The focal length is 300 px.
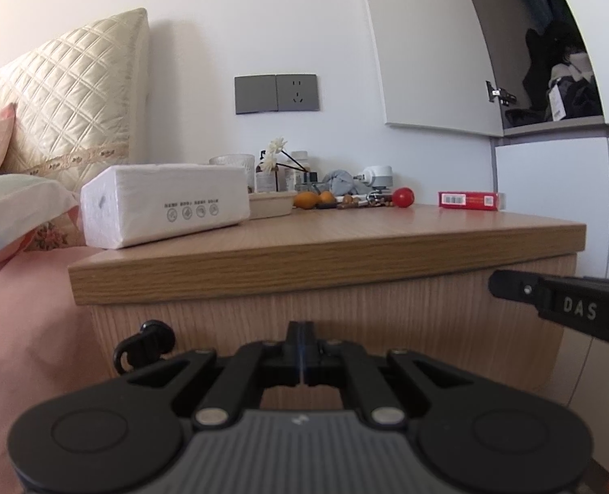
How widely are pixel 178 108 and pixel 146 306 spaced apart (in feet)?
1.737

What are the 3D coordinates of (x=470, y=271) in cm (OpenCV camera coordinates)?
(10.9, 1.5, 17.5)

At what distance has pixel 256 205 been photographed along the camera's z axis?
0.339 m

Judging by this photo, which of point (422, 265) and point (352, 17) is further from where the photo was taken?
point (352, 17)

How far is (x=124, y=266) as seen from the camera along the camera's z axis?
0.141m

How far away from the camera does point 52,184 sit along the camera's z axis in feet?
0.820

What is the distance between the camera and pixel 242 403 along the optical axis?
0.218 ft

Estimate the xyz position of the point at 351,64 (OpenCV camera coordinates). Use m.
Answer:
(0.104, -0.409, 0.573)

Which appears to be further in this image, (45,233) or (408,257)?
(45,233)

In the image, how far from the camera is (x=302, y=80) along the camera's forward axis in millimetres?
565

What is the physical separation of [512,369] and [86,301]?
1.086ft

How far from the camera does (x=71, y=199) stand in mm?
268

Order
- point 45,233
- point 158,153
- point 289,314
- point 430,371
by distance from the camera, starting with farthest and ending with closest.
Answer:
point 158,153
point 45,233
point 289,314
point 430,371

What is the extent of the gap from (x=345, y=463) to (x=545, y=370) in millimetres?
304

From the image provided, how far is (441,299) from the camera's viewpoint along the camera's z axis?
17.6 centimetres

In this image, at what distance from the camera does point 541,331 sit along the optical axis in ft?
0.651

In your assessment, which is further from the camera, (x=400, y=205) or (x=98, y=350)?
(x=400, y=205)

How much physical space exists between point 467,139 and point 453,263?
643 mm

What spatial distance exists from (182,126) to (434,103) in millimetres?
562

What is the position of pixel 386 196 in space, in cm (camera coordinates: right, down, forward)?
(12.5, -7.8, 44.0)

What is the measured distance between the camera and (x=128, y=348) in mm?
131

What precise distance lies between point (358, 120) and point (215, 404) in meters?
0.637

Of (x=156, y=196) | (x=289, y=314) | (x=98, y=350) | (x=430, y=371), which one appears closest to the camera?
(x=430, y=371)
